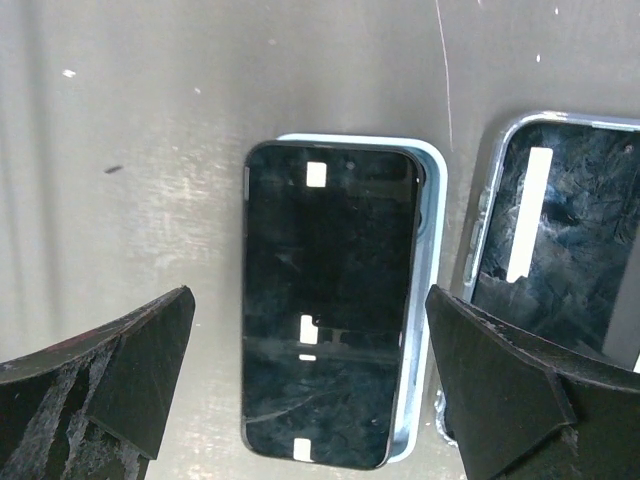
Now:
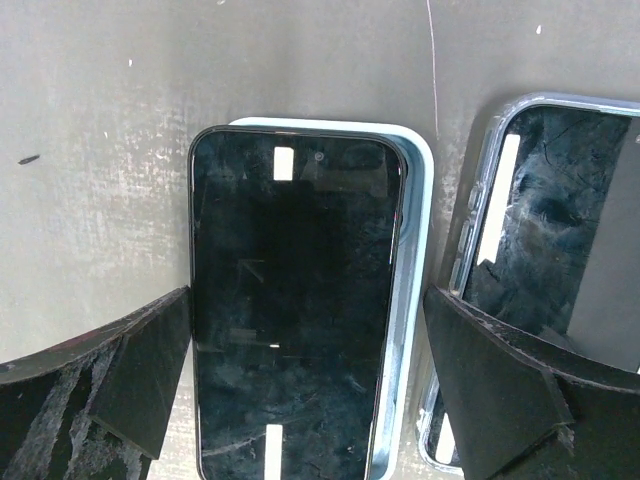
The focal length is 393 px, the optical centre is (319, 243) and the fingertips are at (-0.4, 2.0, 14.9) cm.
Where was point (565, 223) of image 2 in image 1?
[564, 223]
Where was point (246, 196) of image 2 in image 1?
[289, 198]
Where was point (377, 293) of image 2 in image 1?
[399, 282]
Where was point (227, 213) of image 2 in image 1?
[273, 212]
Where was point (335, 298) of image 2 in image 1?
[363, 285]
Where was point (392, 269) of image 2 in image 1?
[411, 261]
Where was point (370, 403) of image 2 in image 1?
[393, 380]
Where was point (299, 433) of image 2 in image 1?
[330, 405]
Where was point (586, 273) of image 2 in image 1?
[586, 268]
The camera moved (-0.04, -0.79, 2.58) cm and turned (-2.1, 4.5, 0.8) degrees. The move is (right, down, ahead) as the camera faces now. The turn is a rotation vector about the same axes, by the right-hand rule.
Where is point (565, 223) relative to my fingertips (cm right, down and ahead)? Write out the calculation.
Match in image 1: (564, 223)
Lens distortion: small
Corrected for the turn = (564, 223) rotated by (2.1, -4.5, -0.8) degrees = (523, 207)
Disparity in x = 523 - 565 = -42 px
Pixels from centre = 523 - 319 = 204 px
Depth = (focal length × move right - pixels from centre × move ahead) / disparity = (393 × (-0.04) - 204 × 2.58) / (-42) = (-15.72 - 526.32) / (-42) = -542.04 / (-42) = 12.9 cm
Right of the camera = (x - centre x) × depth / focal length = (565 - 319) × 12.9 / 393 = 8.1 cm
Down from the camera = (y - centre y) × depth / focal length = (223 - 243) × 12.9 / 393 = -0.7 cm
From the fingertips = (right, down, depth) - fingertips = (8.1, -0.7, 12.9) - (-0.4, 2.0, 14.9) = (8.5, -2.7, -2.0) cm
Between the fingers? no
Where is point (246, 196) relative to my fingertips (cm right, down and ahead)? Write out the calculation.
Match in image 1: (289, 198)
Lens distortion: small, but there's too little parallax to triangulate reliably
Depth ≈ 13.0 cm
Right of the camera = (x - centre x) × depth / focal length = (246 - 319) × 13.0 / 393 = -2.4 cm
Down from the camera = (y - centre y) × depth / focal length = (196 - 243) × 13.0 / 393 = -1.6 cm
From the fingertips = (right, down, depth) - fingertips = (-2.4, -1.6, 13.0) - (-0.4, 2.0, 14.9) = (-2.0, -3.6, -1.9) cm
Between the fingers? no
